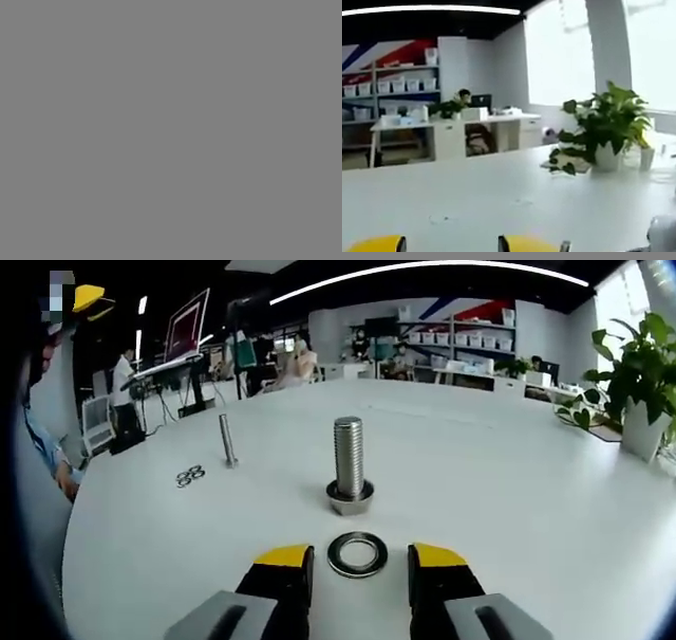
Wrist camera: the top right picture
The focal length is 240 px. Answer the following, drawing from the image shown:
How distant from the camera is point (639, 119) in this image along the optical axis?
911mm

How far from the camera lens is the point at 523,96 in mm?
4610

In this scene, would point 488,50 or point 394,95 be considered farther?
point 488,50

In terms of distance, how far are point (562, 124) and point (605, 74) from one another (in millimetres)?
1162

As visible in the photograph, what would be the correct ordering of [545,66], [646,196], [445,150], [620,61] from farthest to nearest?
[545,66], [445,150], [620,61], [646,196]

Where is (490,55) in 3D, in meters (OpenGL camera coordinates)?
(-0.360, 1.574, -5.188)

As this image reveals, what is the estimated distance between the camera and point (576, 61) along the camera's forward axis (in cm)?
342.3

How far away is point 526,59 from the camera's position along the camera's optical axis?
447.4 cm

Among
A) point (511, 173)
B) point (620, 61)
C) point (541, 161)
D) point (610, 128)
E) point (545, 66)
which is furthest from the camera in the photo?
point (545, 66)

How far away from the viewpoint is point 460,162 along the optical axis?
1.133 metres

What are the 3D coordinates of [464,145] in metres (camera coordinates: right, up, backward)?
(-0.585, -0.265, -3.146)

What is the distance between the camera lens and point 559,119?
3.864 metres

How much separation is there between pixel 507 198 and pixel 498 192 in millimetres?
59

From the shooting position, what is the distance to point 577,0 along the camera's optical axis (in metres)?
3.199

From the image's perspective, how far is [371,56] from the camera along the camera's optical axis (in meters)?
3.889

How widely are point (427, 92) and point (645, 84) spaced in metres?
3.776

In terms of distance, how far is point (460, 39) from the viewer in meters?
4.744

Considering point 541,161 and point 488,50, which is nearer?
point 541,161

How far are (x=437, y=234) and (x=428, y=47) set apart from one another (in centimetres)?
455.5

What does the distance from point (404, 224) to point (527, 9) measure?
4.584 meters

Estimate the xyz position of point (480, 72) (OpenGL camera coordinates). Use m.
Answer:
(-0.588, 1.140, -5.087)

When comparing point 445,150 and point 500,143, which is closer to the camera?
point 445,150

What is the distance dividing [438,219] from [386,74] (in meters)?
4.259
